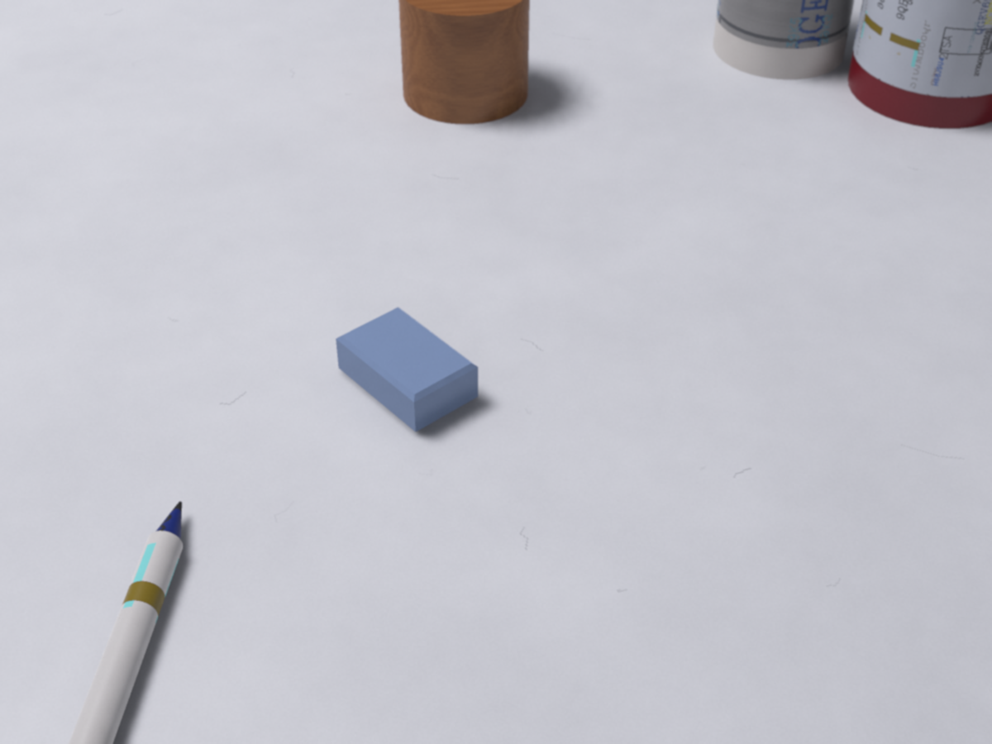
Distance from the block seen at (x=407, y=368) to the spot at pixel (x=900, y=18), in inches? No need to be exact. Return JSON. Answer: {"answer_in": 11}
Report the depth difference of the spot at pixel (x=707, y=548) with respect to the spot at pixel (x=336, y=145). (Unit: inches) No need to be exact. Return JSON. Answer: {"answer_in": -7}
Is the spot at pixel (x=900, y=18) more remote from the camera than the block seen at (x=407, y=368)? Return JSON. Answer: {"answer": true}
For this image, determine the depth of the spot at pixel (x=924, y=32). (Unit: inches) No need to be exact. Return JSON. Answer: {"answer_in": 21}
